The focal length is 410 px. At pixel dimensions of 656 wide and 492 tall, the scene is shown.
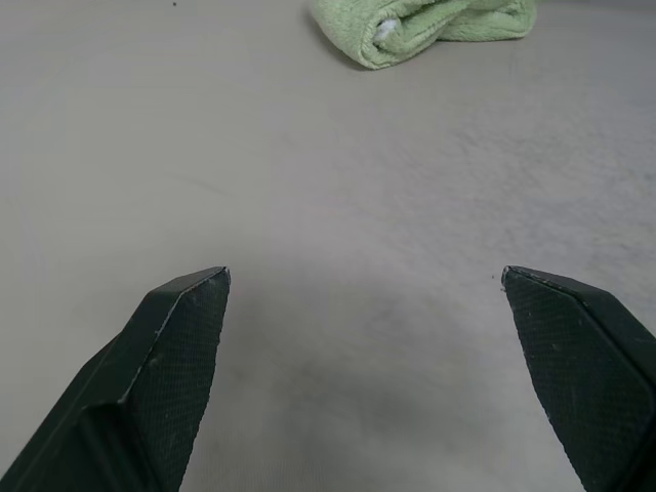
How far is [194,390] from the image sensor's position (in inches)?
3.09

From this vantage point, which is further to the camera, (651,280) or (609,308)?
(651,280)

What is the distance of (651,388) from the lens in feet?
0.18

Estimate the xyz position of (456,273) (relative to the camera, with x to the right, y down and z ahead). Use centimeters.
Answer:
(5.3, 1.1, 16.8)

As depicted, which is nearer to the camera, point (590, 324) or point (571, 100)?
point (590, 324)

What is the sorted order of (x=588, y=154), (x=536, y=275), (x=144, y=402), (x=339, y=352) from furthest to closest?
(x=588, y=154) > (x=339, y=352) > (x=536, y=275) > (x=144, y=402)

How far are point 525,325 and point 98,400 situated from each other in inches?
3.41

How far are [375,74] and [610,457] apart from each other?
258mm

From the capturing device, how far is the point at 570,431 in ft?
0.24

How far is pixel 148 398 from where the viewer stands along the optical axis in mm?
62

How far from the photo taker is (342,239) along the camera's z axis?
0.590ft

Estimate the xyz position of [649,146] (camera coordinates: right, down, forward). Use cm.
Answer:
(17.3, -5.5, 21.5)

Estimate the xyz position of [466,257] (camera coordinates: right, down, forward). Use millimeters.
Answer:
(59, 4, 173)

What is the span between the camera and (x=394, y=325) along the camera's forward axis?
15.3 cm

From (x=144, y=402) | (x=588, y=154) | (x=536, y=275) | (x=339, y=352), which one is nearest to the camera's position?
(x=144, y=402)

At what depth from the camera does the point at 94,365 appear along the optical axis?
6.1cm

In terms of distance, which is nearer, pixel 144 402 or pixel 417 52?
pixel 144 402

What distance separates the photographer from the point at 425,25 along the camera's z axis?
0.26 metres

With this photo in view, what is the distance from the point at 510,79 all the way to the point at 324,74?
0.12 m

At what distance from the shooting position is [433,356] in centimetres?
14.4

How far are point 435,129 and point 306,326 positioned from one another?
0.14 m

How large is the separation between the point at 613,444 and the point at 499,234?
0.13 meters

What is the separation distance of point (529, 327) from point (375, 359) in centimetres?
6.4
